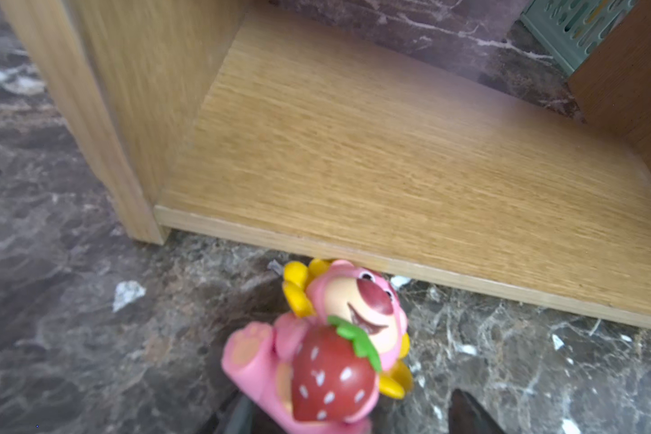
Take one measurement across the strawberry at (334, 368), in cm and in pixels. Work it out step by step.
True size ≈ 2.2 cm
Opposite edges: (293, 368), (382, 369)
Apparent size = sqrt((382 - 293)^2 + (369 - 368)^2) = 89 px
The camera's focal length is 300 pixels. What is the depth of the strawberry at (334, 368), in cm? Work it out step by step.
Distance = focal length * true size / apparent size = 300 * 2.2 / 89 = 7.4 cm
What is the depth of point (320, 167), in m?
0.132
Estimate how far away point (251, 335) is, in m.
0.085
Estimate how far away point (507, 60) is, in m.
0.302
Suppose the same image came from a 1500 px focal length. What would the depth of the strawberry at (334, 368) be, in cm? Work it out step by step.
Distance = focal length * true size / apparent size = 1500 * 2.2 / 89 = 37.1 cm
